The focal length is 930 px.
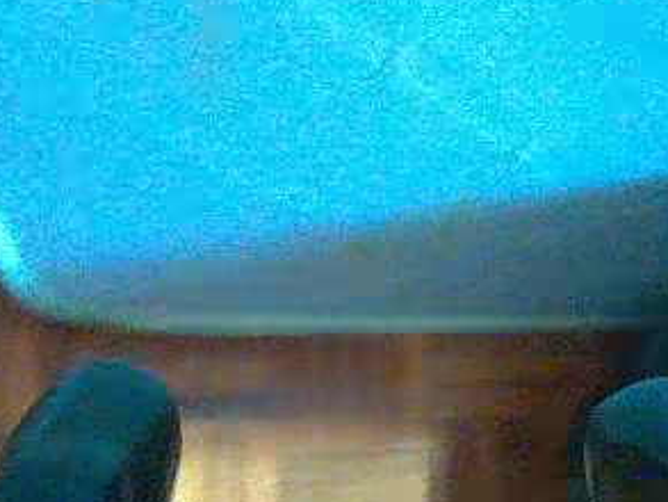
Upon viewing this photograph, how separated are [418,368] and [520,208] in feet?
0.869

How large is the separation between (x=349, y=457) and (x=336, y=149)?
1.135 ft

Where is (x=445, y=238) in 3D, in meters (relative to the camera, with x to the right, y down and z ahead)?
(0.057, -0.005, 0.473)

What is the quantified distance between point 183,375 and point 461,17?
0.432 metres

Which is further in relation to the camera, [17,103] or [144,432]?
[17,103]

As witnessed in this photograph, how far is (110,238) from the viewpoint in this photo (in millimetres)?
444

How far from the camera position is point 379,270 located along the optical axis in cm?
52.2

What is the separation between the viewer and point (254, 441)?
65.0 cm

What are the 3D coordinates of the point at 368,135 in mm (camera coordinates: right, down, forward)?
(13, -42, 354)

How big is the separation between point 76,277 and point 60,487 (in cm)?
44.5

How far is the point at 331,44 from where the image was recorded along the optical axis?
29.1 cm

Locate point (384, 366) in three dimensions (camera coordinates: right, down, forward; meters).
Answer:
(0.037, 0.087, 0.677)

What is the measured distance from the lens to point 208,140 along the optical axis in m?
0.348

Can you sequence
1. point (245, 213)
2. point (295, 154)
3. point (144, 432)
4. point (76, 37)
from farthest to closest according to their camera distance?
point (245, 213) > point (295, 154) > point (76, 37) > point (144, 432)

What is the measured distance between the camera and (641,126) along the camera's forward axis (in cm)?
36.7

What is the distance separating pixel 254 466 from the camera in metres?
0.645

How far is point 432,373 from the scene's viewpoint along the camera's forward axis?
2.233 ft

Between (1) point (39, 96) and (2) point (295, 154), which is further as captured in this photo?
(2) point (295, 154)

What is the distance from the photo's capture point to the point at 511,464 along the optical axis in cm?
66.6

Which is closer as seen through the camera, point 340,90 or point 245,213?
point 340,90

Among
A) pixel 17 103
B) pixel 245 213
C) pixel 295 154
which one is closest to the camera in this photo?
pixel 17 103

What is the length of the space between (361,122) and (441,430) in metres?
0.378

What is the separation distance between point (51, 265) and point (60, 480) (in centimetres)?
42.0
